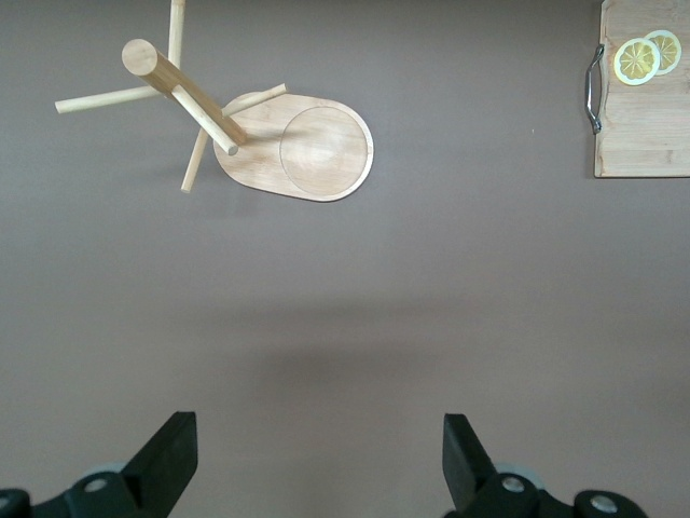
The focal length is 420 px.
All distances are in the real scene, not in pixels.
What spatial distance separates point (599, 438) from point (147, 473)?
712 mm

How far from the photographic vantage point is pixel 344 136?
56.7 centimetres

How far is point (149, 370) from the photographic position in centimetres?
60.3

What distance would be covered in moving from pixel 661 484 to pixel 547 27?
27.64 inches

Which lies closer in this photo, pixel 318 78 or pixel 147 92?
pixel 147 92

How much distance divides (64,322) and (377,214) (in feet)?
1.552

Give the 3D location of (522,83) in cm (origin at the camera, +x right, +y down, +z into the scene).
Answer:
(24.1, -24.9, 57.3)

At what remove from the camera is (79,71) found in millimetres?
556

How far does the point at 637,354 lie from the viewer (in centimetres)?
62.1

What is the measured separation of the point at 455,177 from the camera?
0.585 m

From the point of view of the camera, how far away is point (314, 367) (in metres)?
0.609

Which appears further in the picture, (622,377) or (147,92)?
(622,377)

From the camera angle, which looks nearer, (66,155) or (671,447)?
(66,155)

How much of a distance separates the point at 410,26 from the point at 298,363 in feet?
1.619

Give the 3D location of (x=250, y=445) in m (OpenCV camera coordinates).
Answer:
(-0.145, 0.270, 0.620)

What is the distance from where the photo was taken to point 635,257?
604 millimetres

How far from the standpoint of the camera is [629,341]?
0.619 metres

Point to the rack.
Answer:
(312,152)
